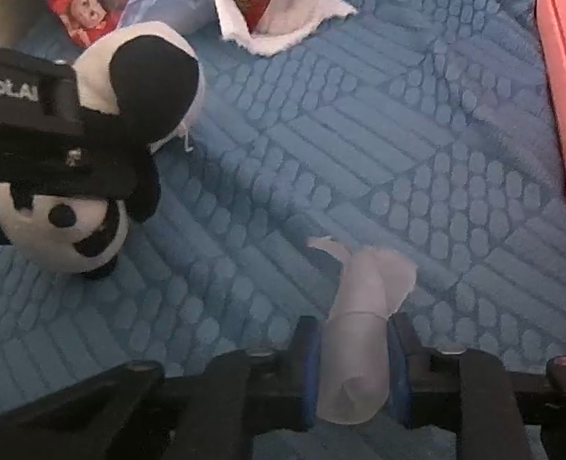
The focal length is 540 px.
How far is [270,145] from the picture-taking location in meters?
0.288

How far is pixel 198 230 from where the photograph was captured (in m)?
0.267

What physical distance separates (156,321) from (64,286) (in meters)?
0.055

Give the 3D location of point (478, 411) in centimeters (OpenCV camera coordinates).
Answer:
(2.8, 2.7, 7.3)

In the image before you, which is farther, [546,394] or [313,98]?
[313,98]

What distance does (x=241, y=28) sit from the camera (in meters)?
0.300

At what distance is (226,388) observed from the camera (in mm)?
83

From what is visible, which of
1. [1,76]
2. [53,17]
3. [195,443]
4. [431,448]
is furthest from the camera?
[53,17]

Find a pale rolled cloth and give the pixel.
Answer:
(360, 332)

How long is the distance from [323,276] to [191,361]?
0.071 meters

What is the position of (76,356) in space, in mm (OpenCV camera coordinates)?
(-97, 59, 235)

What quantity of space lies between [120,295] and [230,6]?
17.3cm

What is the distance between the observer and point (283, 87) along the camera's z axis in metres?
0.306

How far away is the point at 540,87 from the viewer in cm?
27.3

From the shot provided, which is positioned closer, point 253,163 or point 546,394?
point 546,394

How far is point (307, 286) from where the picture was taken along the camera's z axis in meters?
0.243

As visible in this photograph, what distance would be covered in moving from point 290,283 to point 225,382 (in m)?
0.161

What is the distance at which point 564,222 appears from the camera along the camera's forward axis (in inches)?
9.25
